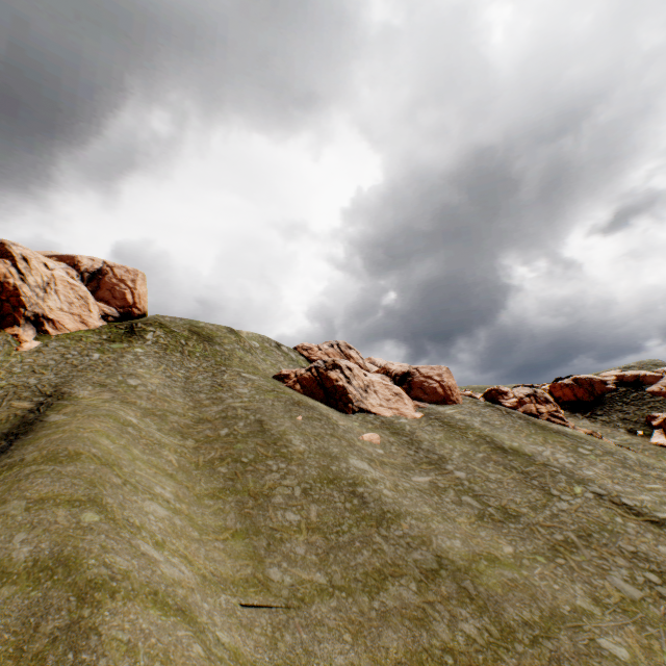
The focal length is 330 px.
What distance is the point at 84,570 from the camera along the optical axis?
31.0 ft

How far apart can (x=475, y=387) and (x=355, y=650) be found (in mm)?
66079

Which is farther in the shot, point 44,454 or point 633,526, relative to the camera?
point 633,526

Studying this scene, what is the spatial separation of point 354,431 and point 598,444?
2562 cm

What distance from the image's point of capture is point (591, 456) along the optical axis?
1227 inches

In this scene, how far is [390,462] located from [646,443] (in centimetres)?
3484

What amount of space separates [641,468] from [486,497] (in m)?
18.2

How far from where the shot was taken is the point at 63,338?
37.7 meters

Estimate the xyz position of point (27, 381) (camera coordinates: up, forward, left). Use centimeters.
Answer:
(-399, 2747, 2519)

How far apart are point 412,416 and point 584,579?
827 inches

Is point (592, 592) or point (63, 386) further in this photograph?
point (63, 386)

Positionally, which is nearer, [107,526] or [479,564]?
[107,526]

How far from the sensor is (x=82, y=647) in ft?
26.1

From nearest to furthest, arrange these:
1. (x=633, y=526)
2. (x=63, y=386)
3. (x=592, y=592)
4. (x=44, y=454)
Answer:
(x=44, y=454), (x=592, y=592), (x=633, y=526), (x=63, y=386)

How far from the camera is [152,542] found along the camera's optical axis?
12.4 meters

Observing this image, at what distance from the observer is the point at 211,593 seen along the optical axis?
39.5 feet

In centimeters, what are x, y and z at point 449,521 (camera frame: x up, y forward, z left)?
(-1158, 2042, -712)

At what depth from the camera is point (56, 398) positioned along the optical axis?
80.0 ft

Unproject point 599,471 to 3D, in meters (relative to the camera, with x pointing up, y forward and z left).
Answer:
(-11.65, 27.92, -22.38)

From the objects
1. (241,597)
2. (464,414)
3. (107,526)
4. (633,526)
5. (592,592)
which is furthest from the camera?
(464,414)

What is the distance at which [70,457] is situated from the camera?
14602 mm

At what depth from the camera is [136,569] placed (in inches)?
412

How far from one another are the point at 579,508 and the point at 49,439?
106ft
